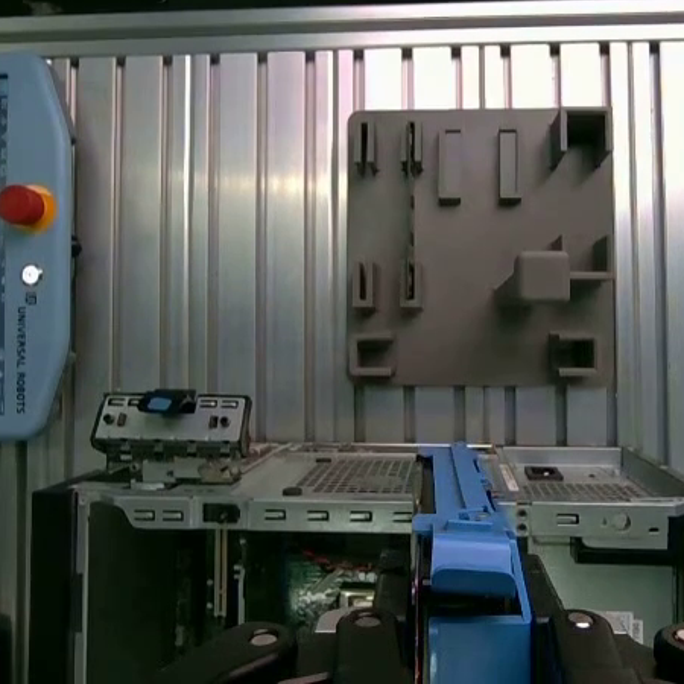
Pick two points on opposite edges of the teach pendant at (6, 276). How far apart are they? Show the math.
Actual size ≈ 29.3 cm
Endpoints: (6, 55), (6, 440)
Size in pixels = 440 − 55 = 385 px
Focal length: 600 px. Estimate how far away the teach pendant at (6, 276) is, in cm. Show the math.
Depth = focal length × actual size ÷ size in pixels = 600 × 29.3 ÷ 385 = 45.7 cm
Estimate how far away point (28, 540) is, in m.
0.481
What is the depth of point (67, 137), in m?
0.453
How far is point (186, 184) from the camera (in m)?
0.489
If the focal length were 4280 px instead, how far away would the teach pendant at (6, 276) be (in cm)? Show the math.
Depth = focal length × actual size ÷ size in pixels = 4280 × 29.3 ÷ 385 = 325.7 cm
